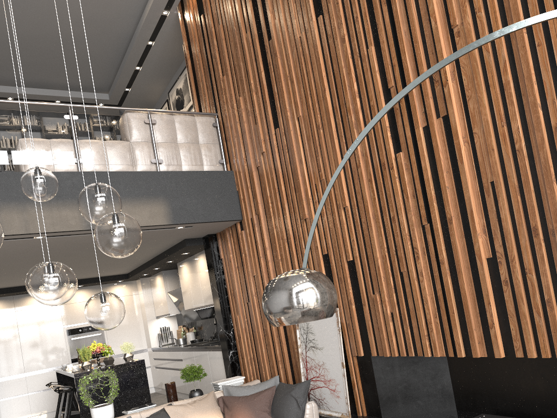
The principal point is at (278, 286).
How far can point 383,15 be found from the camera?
11.4 ft

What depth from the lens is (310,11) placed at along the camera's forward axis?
4.11m

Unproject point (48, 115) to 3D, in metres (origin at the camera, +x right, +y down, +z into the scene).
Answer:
(-2.32, -1.72, 4.80)

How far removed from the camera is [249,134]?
5321 mm

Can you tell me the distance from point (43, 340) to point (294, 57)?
6.92 metres

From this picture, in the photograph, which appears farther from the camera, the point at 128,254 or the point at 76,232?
the point at 76,232

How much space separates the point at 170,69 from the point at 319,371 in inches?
236

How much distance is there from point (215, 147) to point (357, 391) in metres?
3.32

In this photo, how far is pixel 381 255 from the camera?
381cm

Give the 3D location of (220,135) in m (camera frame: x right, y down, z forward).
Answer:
(-0.71, -1.83, 5.76)

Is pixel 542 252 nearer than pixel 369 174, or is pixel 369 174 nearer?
pixel 542 252

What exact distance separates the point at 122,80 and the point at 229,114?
3506 millimetres

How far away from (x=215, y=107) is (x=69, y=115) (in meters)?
1.77

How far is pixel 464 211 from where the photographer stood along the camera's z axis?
10.2 ft

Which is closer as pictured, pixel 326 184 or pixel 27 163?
pixel 326 184

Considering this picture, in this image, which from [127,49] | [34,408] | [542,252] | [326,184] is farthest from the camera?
[34,408]

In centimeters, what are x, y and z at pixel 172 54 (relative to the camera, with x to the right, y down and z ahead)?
(-167, -367, 754)

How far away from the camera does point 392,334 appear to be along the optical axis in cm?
380

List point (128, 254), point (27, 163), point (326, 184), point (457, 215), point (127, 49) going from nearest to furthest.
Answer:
1. point (128, 254)
2. point (457, 215)
3. point (326, 184)
4. point (27, 163)
5. point (127, 49)

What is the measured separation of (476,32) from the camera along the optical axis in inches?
114

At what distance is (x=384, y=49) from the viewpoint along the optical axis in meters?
3.48

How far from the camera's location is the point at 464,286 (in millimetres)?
3157

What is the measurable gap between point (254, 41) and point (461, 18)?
8.50 ft
